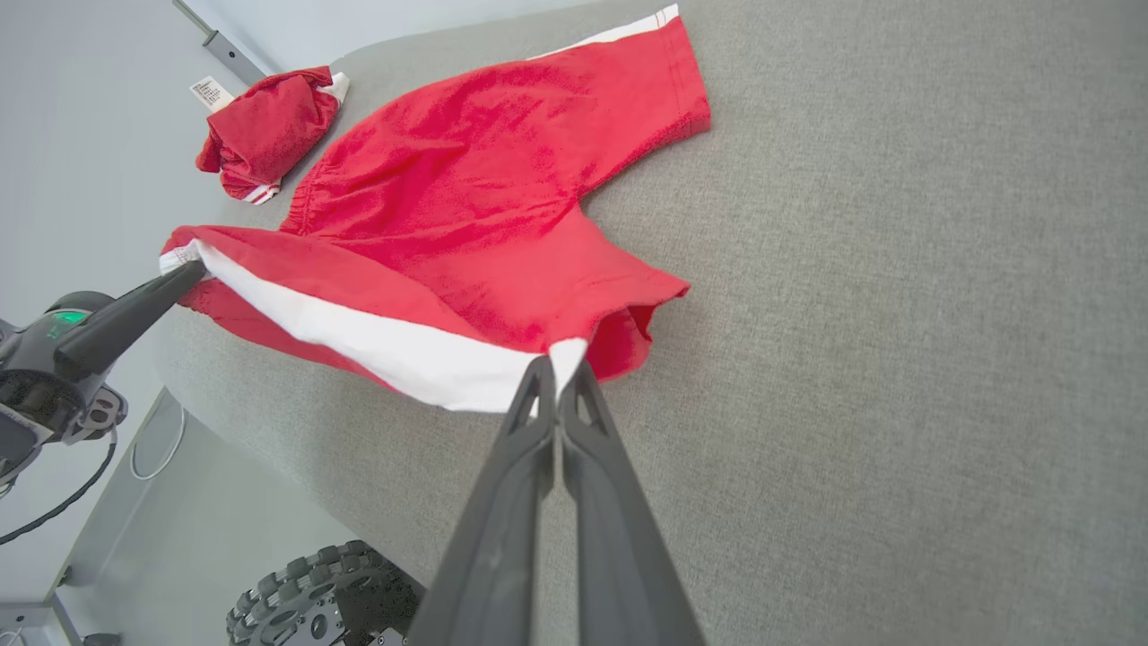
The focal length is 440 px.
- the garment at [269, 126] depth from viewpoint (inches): 16
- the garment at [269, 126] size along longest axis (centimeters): 15
